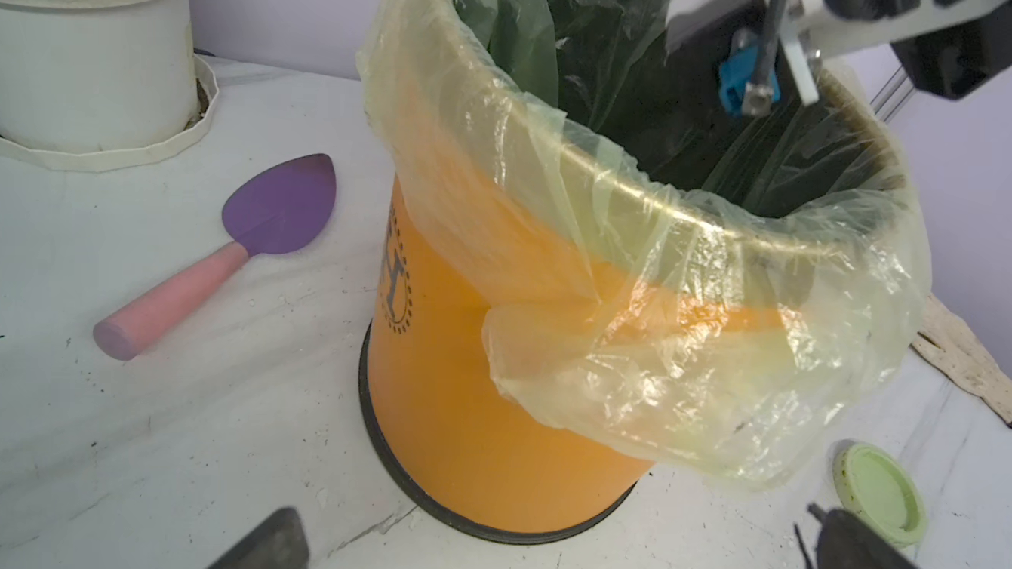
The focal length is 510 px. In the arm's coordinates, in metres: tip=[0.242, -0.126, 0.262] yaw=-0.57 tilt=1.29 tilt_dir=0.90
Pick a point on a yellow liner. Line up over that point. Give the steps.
Yellow liner: pixel (681, 306)
Going straight down, the gripper lands: below the image
Offset right in the image ≈ 0.033 m
Offset up in the image ≈ 0.060 m
Image right, in the arm's axes = (cos(yaw), sin(yaw)) = (cos(-0.57), sin(-0.57)) = (0.842, -0.540)
Image up, in the arm's axes = (-sin(yaw), cos(yaw)) = (0.540, 0.842)
Move = offset right × image right + offset up × image up = 0.033 × (0.842, -0.540) + 0.060 × (0.540, 0.842) = (0.060, 0.033) m
Target = tip + move = (0.242, -0.126) + (0.060, 0.033) = (0.302, -0.093) m
Length of the move = √(0.060² + 0.033²) = 0.068 m
Lined up already (within 0.02 m)? 0.068 ≥ 0.02, so no
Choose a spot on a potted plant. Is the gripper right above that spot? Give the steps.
Potted plant: pixel (53, 38)
Going straight down, the gripper lands: below the image
Offset right in the image ≈ -0.285 m
Offset up in the image ≈ 0.272 m
Image right, in the arm's axes = (cos(yaw), sin(yaw)) = (cos(-0.57), sin(-0.57)) = (0.842, -0.540)
Image up, in the arm's axes = (-sin(yaw), cos(yaw)) = (0.540, 0.842)
Move = offset right × image right + offset up × image up = -0.285 × (0.842, -0.540) + 0.272 × (0.540, 0.842) = (-0.093, 0.383) m
Target = tip + move = (0.242, -0.126) + (-0.093, 0.383) = (0.149, 0.257) m
Length of the move = √((-0.093)² + 0.383²) = 0.394 m
Lined up (within 0.02 m)? 0.394 ≥ 0.02, so no
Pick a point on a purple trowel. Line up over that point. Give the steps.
Purple trowel: pixel (233, 251)
Going straight down, the gripper lands: below the image
Offset right in the image ≈ -0.173 m
Offset up in the image ≈ 0.229 m
Image right, in the arm's axes = (cos(yaw), sin(yaw)) = (cos(-0.57), sin(-0.57)) = (0.842, -0.540)
Image up, in the arm's axes = (-sin(yaw), cos(yaw)) = (0.540, 0.842)
Move = offset right × image right + offset up × image up = -0.173 × (0.842, -0.540) + 0.229 × (0.540, 0.842) = (-0.022, 0.286) m
Target = tip + move = (0.242, -0.126) + (-0.022, 0.286) = (0.220, 0.160) m
Length of the move = √((-0.022)² + 0.286²) = 0.287 m
Lined up already (within 0.02 m)? 0.287 ≥ 0.02, so no
